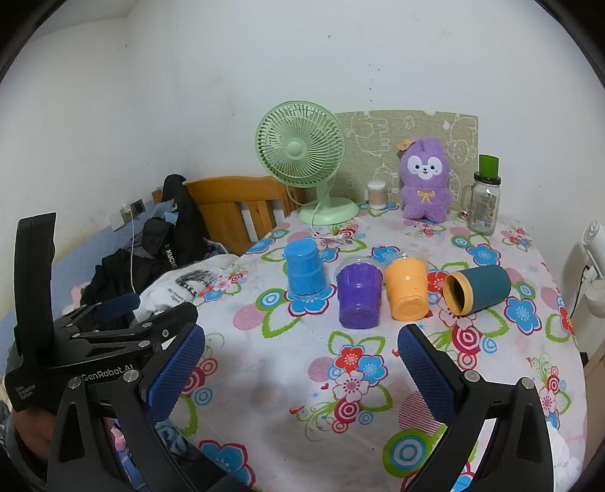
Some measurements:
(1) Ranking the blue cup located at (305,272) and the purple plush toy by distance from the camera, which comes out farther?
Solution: The purple plush toy.
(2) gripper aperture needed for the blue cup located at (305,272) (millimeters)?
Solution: 60 mm.
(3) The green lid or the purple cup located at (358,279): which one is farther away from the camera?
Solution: The green lid.
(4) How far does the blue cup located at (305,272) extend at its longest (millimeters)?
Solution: 92 mm.
